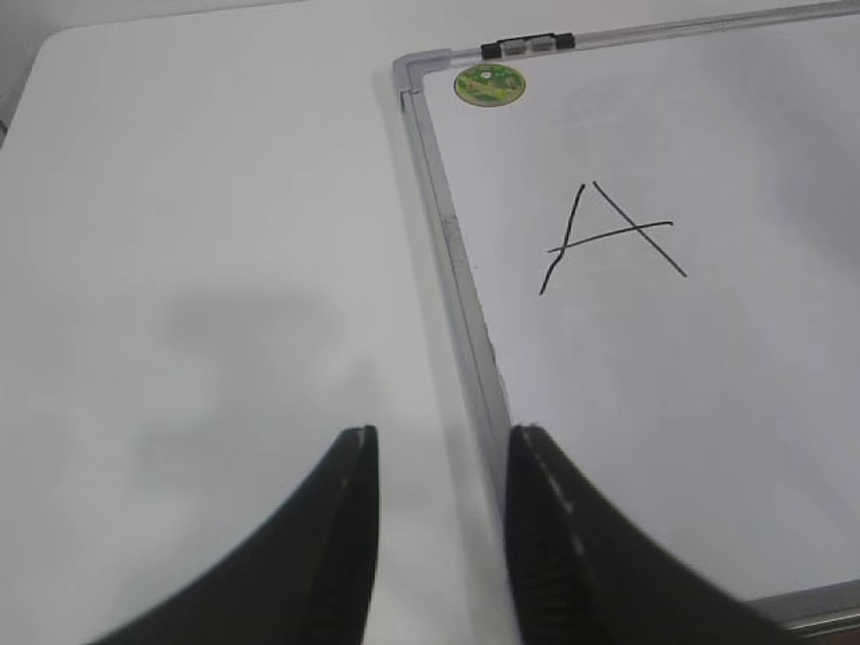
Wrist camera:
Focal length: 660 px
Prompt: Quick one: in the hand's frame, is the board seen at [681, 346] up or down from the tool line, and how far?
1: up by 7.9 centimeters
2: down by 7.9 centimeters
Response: 2

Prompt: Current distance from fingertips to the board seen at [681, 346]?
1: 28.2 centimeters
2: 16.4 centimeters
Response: 1

